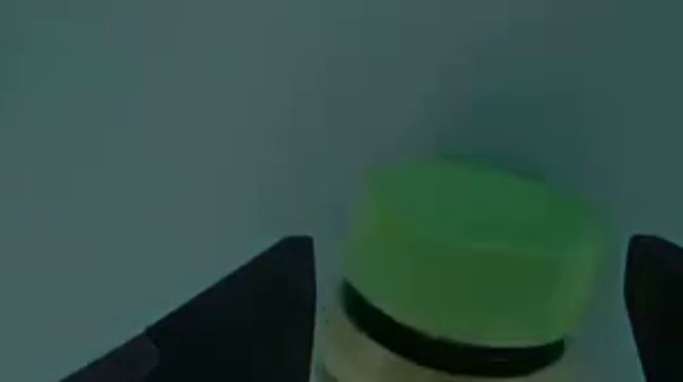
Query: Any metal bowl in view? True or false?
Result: False
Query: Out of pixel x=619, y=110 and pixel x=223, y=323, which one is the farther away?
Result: Looks like pixel x=619, y=110.
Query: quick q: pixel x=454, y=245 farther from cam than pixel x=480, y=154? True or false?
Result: False
